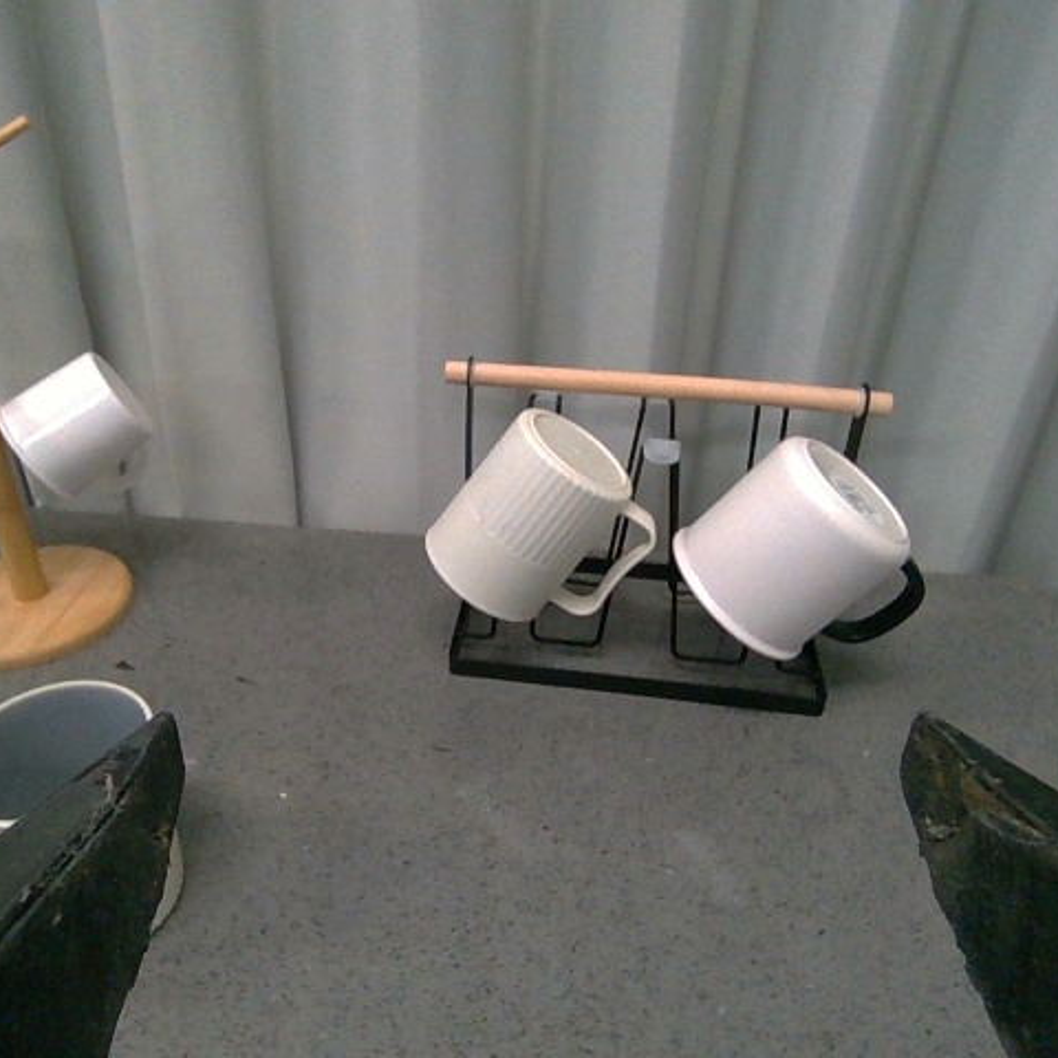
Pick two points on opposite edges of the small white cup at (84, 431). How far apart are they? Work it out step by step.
Real span ≈ 7.6 cm
Edges: (27, 464), (138, 401)
Span in pixels = √((138 - 27)² + (464 - 401)²) = 128 px
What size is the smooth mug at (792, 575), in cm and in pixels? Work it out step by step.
Real span ≈ 11.1 cm
Edges: (729, 632), (884, 494)
Span in pixels = √((884 - 729)² + (632 - 494)²) = 208 px
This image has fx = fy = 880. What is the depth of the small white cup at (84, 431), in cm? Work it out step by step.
Distance from the camera = focal length × real span / span in pixels = 880 × 7.6 / 128 = 52.2 cm
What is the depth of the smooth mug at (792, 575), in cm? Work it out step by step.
Distance from the camera = focal length × real span / span in pixels = 880 × 11.1 / 208 = 47.0 cm
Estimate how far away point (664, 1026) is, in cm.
35.6
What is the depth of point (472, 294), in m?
0.589
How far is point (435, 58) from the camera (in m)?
0.508
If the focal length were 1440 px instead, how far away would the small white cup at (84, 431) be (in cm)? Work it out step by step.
Distance from the camera = focal length × real span / span in pixels = 1440 × 7.6 / 128 = 85.5 cm
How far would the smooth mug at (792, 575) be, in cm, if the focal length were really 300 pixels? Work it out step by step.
Distance from the camera = focal length × real span / span in pixels = 300 × 11.1 / 208 = 16.0 cm
